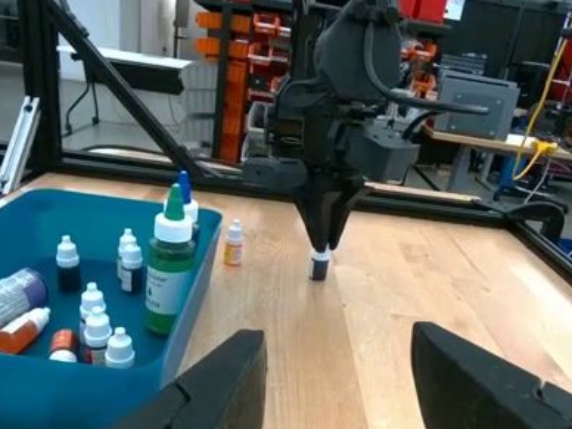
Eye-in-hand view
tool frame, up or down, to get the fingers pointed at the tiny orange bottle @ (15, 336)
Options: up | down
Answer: down
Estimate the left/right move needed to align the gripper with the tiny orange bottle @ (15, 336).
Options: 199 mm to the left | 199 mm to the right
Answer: 199 mm to the left
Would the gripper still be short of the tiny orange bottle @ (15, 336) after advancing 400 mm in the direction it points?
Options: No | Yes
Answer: No
